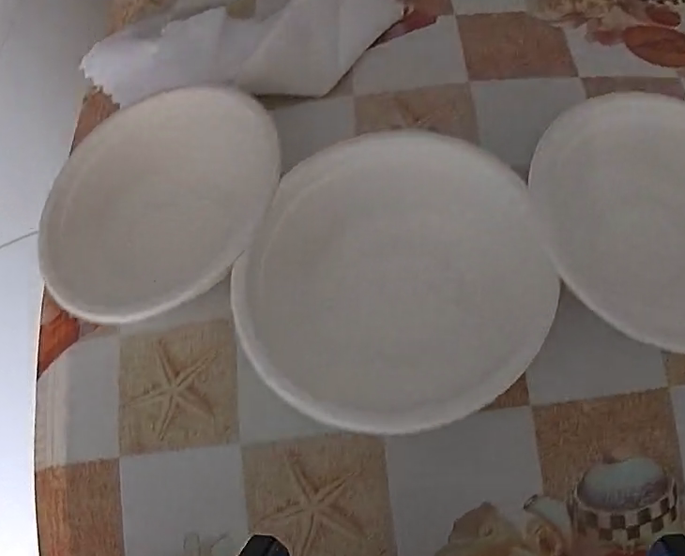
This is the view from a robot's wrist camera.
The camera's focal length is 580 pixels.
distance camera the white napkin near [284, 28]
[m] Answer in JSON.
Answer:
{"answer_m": 0.310}
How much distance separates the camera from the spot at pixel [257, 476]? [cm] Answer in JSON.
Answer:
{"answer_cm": 24.9}
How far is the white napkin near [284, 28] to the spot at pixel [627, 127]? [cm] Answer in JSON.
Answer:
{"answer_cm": 19.2}
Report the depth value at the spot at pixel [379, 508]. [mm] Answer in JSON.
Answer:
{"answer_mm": 234}
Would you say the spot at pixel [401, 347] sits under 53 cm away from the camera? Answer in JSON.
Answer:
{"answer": true}
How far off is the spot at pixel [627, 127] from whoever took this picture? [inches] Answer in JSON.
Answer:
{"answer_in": 9.9}
